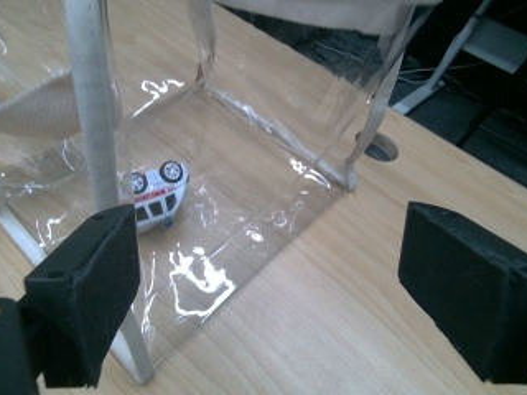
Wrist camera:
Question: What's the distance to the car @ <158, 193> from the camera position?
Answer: 24.9 cm

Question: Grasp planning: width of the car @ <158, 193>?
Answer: 3.6 cm

